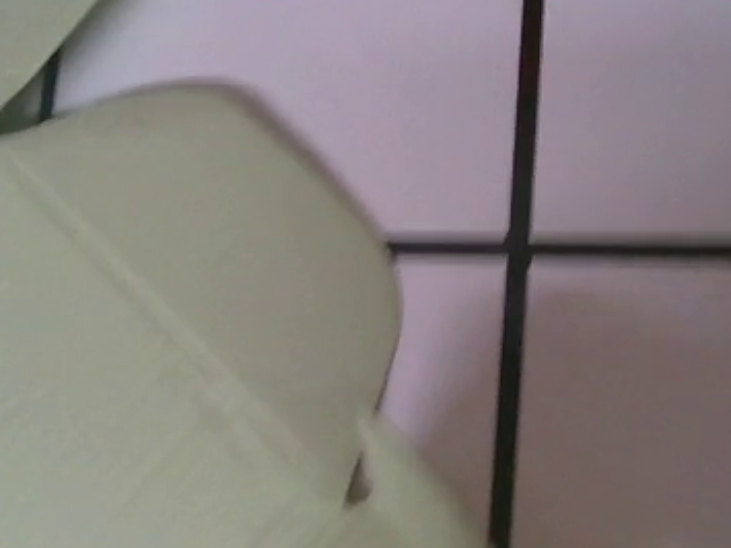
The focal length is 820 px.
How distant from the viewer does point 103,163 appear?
0.545 feet

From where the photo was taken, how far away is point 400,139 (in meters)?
0.15

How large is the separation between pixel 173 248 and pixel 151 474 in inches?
1.71

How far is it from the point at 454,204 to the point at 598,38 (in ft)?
0.12

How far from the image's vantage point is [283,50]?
16.0cm

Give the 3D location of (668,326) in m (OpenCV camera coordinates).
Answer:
(0.048, 0.008, 0.129)

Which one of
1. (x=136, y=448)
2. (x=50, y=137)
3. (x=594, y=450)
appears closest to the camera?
(x=594, y=450)

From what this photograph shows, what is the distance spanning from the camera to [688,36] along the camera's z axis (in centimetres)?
13.8

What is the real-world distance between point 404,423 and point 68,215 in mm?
82

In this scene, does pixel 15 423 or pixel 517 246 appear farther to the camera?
pixel 15 423

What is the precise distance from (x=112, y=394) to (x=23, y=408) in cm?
2.1

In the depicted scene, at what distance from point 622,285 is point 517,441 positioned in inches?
1.20

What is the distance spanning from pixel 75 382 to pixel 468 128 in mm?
89

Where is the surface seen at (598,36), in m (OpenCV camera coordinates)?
(0.039, -0.040, 0.143)

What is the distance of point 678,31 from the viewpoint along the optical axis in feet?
0.46

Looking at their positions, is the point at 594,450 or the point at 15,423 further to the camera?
the point at 15,423

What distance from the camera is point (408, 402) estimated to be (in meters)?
0.14

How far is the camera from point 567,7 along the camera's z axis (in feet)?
0.48

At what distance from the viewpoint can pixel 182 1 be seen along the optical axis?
169 millimetres

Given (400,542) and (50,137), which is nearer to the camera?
(400,542)

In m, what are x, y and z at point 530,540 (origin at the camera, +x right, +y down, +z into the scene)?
(0.026, 0.043, 0.128)

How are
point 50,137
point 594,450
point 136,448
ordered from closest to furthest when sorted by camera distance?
point 594,450 < point 136,448 < point 50,137

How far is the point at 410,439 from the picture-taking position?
0.449 ft
